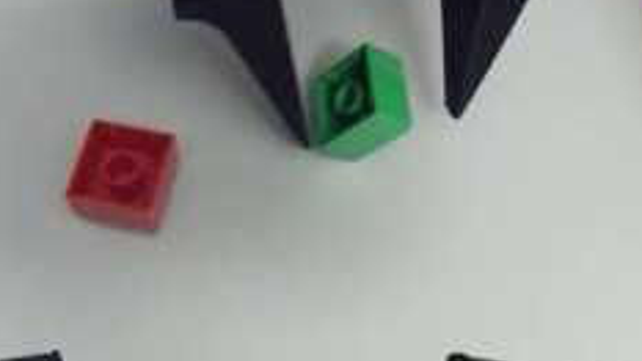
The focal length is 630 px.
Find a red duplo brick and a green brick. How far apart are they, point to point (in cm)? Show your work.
Red duplo brick: at (117, 186), depth ≈ 21.4 cm
Green brick: at (362, 119), depth ≈ 22.0 cm
Difference in the image plane ≈ 8.9 cm
Depth difference = 22.0 - 21.4 = 0.6 cm
Straight-line distance = sqrt(difference in the image plane^2 + depth difference^2) = sqrt(8.9^2 + 0.6^2) = 8.9 cm
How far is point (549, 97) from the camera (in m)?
0.262
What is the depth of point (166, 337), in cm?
21.4
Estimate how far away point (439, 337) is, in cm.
21.8
